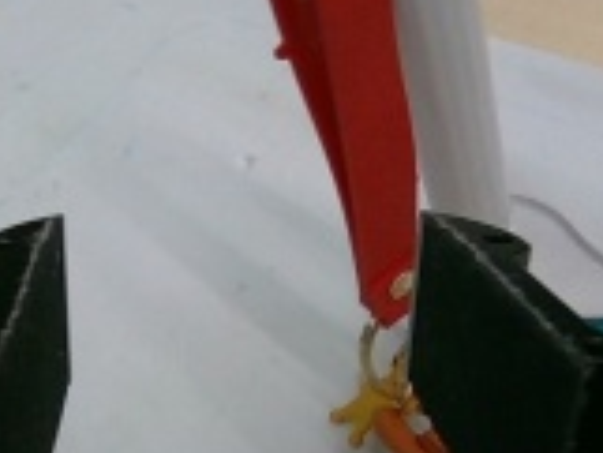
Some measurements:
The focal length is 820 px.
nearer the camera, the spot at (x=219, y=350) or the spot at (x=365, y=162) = the spot at (x=365, y=162)
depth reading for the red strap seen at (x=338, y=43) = 0.152m
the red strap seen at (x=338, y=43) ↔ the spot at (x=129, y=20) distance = 0.277m
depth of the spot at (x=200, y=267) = 0.293m
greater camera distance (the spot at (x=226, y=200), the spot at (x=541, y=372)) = the spot at (x=226, y=200)
